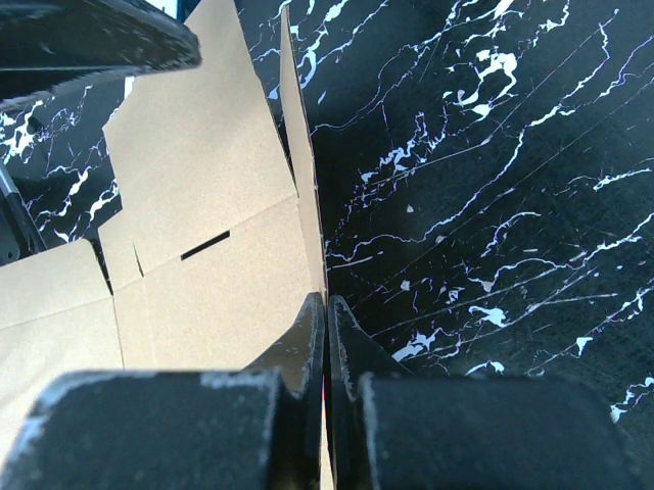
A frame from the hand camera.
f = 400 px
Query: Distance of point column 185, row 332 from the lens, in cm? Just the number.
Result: 29.3
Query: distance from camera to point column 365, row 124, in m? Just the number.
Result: 0.269
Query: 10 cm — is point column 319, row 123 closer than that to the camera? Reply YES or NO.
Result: NO.
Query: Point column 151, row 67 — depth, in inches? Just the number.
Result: 4.7
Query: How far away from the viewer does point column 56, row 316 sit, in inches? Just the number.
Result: 14.3
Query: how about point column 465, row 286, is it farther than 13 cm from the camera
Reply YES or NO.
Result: YES.
